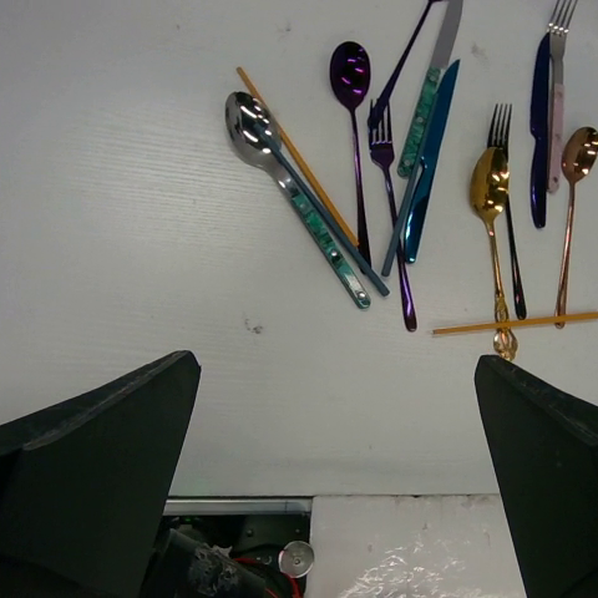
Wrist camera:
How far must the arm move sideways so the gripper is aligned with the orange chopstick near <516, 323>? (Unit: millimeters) Maybe 160 millimeters right.
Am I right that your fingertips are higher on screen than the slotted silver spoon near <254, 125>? No.
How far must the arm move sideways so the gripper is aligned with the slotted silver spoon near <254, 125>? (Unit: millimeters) Maybe 78 millimeters left.
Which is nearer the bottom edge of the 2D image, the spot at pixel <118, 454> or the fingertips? The spot at pixel <118, 454> is closer to the bottom edge than the fingertips.
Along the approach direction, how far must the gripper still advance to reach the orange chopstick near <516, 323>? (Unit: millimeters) Looks like 205 millimeters.
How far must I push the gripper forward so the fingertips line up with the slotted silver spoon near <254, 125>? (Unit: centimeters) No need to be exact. Approximately 29 centimeters.
